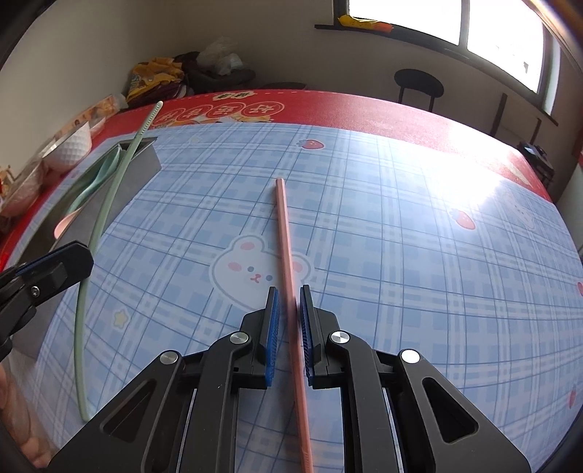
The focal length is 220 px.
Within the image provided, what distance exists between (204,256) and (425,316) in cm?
15.2

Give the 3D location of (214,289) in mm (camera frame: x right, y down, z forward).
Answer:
(-46, 30, 135)

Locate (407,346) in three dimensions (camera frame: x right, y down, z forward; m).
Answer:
(0.068, 0.060, 0.105)

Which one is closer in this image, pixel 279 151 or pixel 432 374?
pixel 432 374

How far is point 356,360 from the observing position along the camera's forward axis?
0.064m

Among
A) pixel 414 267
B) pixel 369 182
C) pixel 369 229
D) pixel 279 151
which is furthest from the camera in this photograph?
pixel 279 151

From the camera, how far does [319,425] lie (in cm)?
8.4

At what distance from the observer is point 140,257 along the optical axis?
5.99 inches

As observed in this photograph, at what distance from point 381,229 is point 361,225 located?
0.62 inches

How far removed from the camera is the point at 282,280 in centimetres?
13.7

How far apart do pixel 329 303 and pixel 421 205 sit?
0.127m

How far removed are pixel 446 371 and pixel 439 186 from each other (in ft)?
0.588

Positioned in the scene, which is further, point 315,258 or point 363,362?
point 315,258

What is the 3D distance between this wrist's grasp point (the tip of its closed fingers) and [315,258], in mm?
35

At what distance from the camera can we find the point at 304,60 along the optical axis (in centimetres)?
83.5

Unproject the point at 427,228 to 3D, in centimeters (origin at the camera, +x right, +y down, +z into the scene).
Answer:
(11.3, -1.1, 15.7)

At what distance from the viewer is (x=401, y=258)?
0.142m

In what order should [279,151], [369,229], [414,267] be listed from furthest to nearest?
[279,151]
[369,229]
[414,267]

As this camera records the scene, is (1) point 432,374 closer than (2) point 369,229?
Yes

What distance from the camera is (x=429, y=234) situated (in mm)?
153

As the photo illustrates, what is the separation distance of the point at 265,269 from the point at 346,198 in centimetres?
9.1

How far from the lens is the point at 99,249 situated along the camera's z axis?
0.160m

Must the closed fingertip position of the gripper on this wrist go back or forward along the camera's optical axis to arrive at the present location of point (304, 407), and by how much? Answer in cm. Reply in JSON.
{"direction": "back", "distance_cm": 4.0}

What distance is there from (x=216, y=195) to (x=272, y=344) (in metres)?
0.148

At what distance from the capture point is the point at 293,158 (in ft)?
0.726

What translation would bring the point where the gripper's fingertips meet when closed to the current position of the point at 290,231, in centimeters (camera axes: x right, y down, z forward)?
(0.1, -4.4, 3.2)

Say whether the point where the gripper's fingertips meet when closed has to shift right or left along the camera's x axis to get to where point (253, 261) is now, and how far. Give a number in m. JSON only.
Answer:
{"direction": "left", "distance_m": 0.023}
